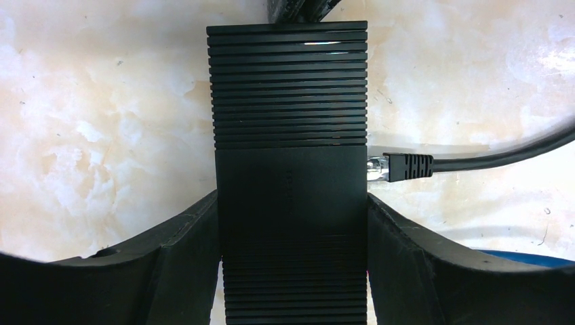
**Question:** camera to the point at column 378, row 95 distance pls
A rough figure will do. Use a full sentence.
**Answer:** The point at column 378, row 95 appears at a camera distance of 6 inches.

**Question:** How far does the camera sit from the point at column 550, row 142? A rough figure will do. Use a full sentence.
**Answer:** From the lens, the point at column 550, row 142 is about 6 inches away.

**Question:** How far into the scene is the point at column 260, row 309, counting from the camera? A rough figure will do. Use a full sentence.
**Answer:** In camera coordinates, the point at column 260, row 309 has a depth of 5 inches.

